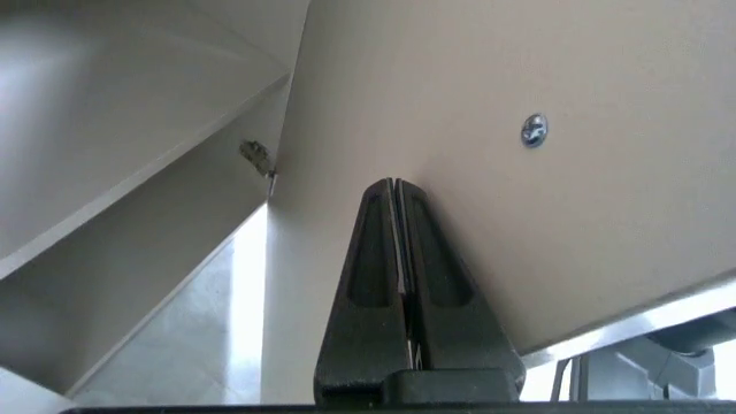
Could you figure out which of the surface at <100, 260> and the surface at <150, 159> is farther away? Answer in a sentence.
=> The surface at <100, 260> lies farther out.
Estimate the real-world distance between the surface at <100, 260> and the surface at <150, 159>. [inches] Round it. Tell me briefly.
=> ~11 inches
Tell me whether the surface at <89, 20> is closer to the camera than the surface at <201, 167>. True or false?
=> True.
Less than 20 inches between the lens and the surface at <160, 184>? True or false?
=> False.
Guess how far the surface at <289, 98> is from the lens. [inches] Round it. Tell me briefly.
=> Close to 19 inches.
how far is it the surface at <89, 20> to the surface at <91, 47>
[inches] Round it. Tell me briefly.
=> Roughly 2 inches.
